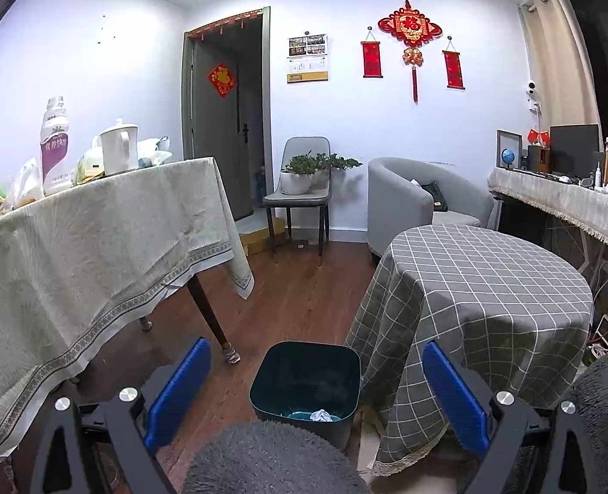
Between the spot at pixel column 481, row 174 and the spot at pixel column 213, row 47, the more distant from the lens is the spot at pixel column 213, row 47.
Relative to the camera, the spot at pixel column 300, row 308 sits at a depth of 1.3m.
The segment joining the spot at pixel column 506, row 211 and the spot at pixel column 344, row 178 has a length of 1.2m.
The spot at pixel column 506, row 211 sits 1.5m from the camera.
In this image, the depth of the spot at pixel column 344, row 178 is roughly 2.0m.
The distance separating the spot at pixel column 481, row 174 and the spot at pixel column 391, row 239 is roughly 1.1m.
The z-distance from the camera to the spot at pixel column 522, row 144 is 1.5m.
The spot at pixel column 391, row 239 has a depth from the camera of 1.4m.
